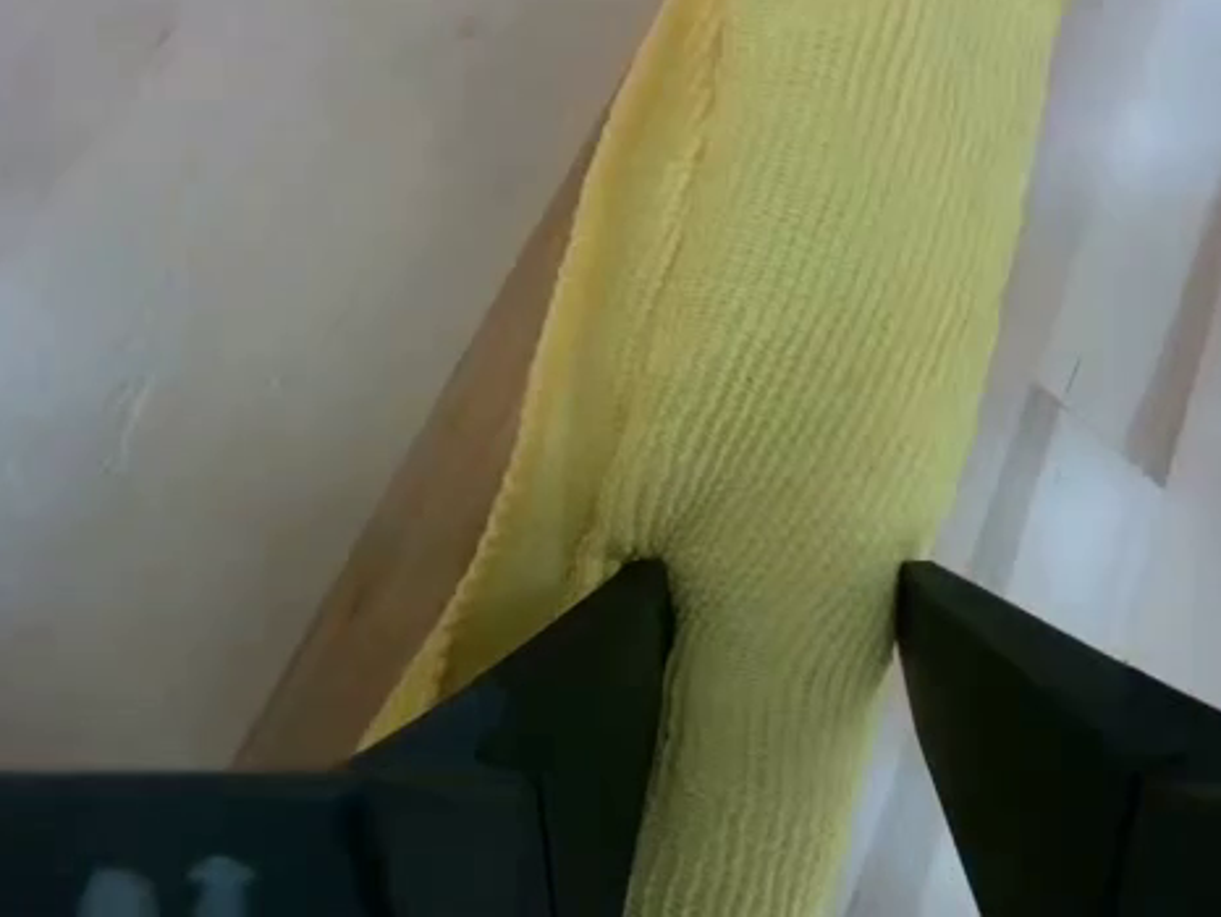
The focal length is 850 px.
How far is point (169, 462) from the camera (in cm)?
8.6
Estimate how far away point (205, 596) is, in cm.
8.8
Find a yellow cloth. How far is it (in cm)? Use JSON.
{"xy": [774, 318], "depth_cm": 9.9}
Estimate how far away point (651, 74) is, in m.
0.103
